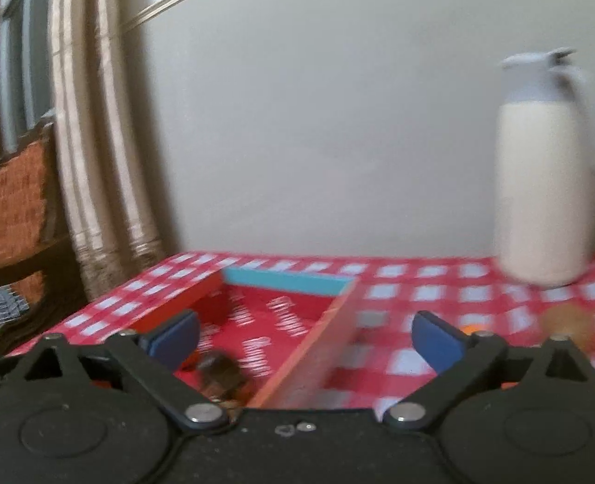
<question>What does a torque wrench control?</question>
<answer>How tightly a fastener is turned</answer>
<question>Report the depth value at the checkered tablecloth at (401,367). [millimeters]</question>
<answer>267 mm.</answer>
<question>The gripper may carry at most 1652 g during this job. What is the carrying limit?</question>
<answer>The gripper may carry at most 1652 g.</answer>
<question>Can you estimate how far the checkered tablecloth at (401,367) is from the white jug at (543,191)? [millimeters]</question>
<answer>230 mm.</answer>
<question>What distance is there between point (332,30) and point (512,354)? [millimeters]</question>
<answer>513 mm.</answer>
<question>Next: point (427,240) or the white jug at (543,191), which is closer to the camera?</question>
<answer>The white jug at (543,191).</answer>
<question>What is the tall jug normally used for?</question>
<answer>It is normally used for holding and pouring drinks.</answer>
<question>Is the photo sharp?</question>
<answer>No, the photo looks soft and somewhat blurry.</answer>
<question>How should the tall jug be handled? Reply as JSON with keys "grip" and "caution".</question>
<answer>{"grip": "hold firmly by the handle or around the body", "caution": "keep upright in case it holds liquid"}</answer>
